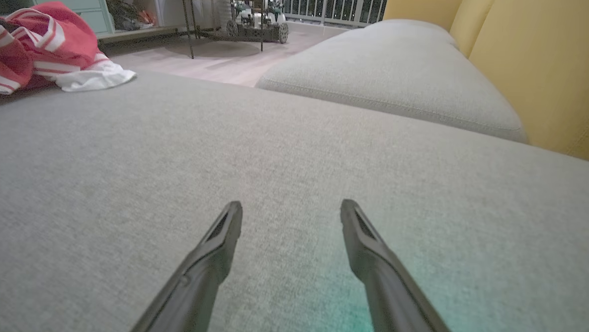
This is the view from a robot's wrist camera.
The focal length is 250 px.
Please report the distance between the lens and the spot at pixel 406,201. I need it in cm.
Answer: 15.3
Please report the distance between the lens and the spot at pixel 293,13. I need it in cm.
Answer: 391.4
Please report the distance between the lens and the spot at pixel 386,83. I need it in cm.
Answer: 50.5
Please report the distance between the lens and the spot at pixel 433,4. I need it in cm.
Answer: 225.5
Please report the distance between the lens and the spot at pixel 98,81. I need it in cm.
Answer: 30.0
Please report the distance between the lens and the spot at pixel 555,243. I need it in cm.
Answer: 13.4
